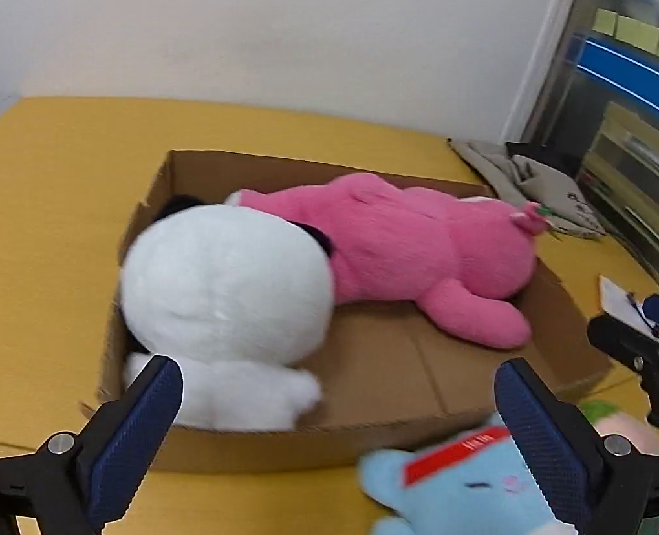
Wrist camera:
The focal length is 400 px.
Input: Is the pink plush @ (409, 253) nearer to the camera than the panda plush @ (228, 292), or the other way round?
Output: the panda plush
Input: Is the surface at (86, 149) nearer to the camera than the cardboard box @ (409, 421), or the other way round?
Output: the cardboard box @ (409, 421)
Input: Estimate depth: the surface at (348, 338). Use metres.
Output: approximately 0.382 metres
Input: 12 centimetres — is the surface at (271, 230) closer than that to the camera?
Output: no
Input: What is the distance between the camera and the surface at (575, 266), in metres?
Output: approximately 0.639 metres
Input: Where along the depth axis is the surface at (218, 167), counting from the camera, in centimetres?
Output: approximately 45.5 centimetres
